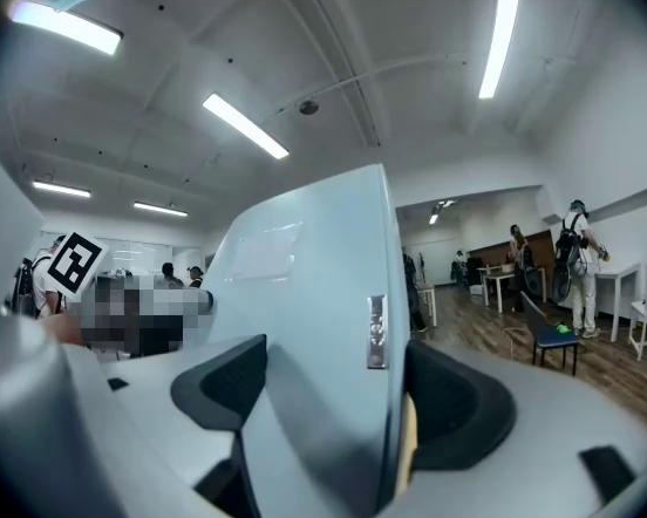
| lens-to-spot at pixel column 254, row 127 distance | 1.6 m |
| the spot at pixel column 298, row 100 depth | 2.0 m |
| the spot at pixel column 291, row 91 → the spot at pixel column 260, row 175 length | 2.2 m |
